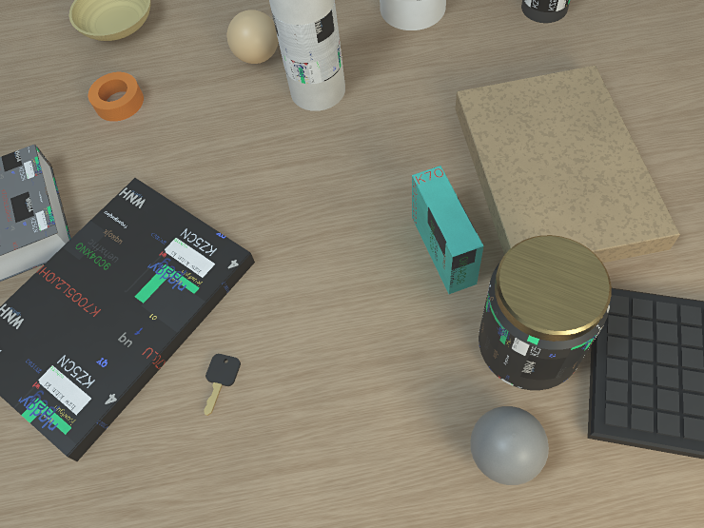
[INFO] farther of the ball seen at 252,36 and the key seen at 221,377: the ball
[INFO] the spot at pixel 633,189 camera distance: 59 centimetres
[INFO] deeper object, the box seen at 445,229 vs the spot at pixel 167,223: the spot at pixel 167,223
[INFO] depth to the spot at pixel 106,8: 80 centimetres
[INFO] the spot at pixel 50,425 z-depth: 54 centimetres
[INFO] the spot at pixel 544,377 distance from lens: 51 centimetres
